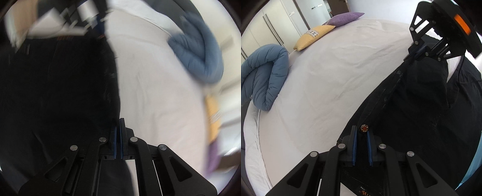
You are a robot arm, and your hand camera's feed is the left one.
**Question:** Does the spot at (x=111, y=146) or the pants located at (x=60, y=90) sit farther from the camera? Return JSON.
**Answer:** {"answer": "pants located at (x=60, y=90)"}

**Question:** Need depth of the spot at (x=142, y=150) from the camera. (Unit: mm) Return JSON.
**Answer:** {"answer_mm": 67}

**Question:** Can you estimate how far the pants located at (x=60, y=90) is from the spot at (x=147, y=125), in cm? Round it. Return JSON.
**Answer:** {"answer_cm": 26}

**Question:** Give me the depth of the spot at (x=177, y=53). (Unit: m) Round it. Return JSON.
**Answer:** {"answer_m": 0.54}

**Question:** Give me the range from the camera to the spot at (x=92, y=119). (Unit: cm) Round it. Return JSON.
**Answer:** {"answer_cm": 20}

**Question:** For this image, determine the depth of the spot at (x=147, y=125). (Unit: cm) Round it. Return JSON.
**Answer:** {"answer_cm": 28}

